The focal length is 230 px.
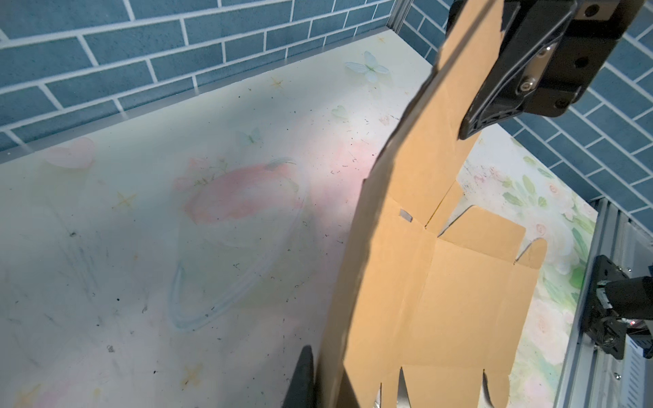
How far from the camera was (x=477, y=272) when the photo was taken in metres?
0.287

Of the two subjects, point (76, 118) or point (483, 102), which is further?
point (76, 118)

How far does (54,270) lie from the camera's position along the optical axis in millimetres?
251

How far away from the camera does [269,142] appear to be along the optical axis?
39.4 cm

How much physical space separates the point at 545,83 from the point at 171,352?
40.1 centimetres

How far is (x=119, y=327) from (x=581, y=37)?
449 mm

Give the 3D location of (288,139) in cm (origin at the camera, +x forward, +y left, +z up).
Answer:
(40.7, 5.2, 13.7)

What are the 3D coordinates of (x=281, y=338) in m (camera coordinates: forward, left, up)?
(0.279, 0.044, -0.132)

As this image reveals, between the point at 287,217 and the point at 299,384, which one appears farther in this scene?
the point at 287,217

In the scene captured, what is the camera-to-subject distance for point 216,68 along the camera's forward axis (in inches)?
16.81

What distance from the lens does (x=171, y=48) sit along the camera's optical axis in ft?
1.161

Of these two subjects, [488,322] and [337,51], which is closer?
[488,322]

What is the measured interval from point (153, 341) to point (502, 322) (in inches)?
17.25

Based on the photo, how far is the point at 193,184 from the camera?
330mm

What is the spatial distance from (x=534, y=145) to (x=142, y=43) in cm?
90.6

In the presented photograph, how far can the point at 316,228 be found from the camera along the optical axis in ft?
1.152

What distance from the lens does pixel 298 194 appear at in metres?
0.367

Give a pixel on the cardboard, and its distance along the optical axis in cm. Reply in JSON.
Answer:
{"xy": [441, 282], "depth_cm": 26.6}
